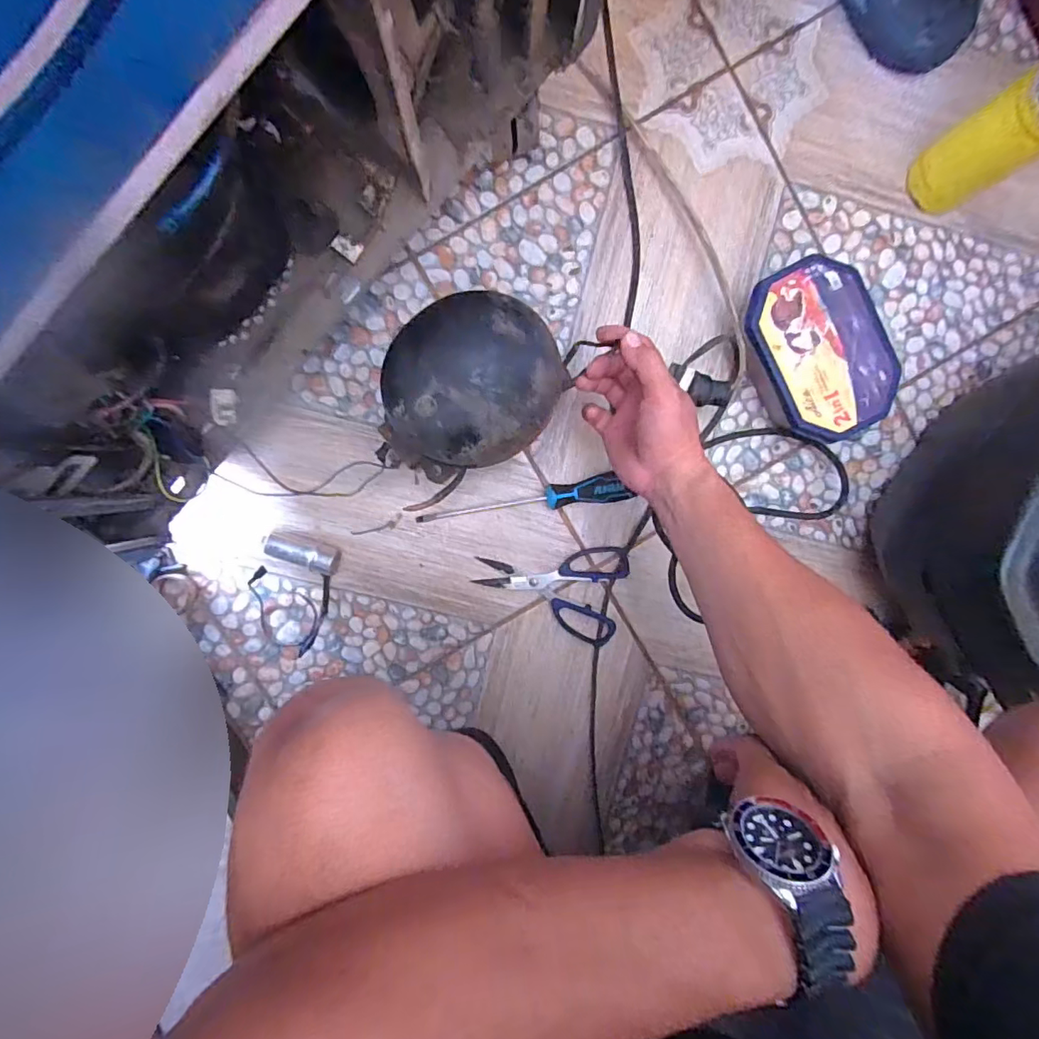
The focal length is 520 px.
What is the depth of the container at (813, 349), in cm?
56.2
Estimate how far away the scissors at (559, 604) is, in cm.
59.7
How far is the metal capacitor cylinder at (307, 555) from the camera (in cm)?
56.9
